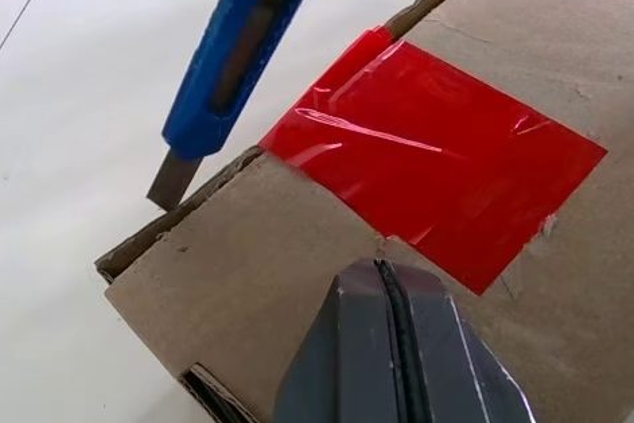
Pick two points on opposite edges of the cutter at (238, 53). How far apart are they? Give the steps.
Actual size ≈ 1.4 cm
Edge pixels: (203, 33), (264, 68)
Apparent size = √((264 - 203)² + (68 - 33)²) = 70 px
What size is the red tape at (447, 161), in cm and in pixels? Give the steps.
Actual size ≈ 5.9 cm
Edge pixels: (333, 90), (543, 222)
Apparent size = √((543 - 333)² + (222 - 90)²) = 248 px
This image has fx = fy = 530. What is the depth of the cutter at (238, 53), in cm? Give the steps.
Depth = focal length × actual size / apparent size = 530 × 1.4 / 70 = 10.6 cm
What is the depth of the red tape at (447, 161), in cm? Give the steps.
Depth = focal length × actual size / apparent size = 530 × 5.9 / 248 = 12.6 cm
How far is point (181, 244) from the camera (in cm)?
11.4
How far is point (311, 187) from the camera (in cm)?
11.8
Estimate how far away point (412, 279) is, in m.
0.089
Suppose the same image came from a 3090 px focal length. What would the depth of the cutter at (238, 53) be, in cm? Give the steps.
Depth = focal length × actual size / apparent size = 3090 × 1.4 / 70 = 61.8 cm
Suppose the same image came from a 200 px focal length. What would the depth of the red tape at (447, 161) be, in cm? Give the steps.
Depth = focal length × actual size / apparent size = 200 × 5.9 / 248 = 4.8 cm
